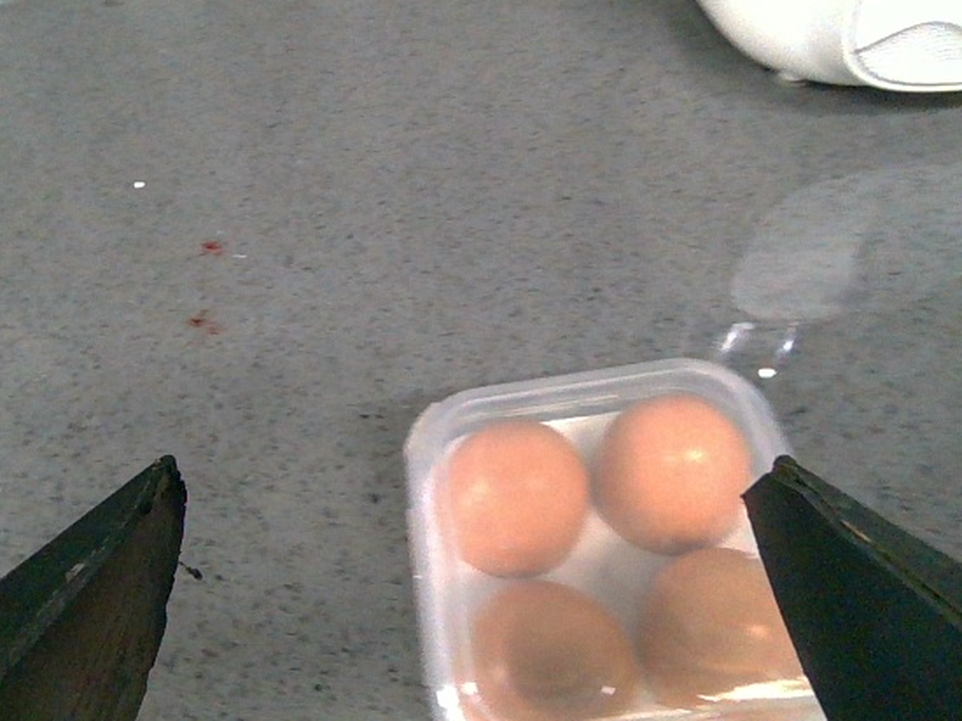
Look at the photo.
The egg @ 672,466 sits 7.0 inches from the camera.
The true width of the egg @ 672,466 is 1.5 inches.
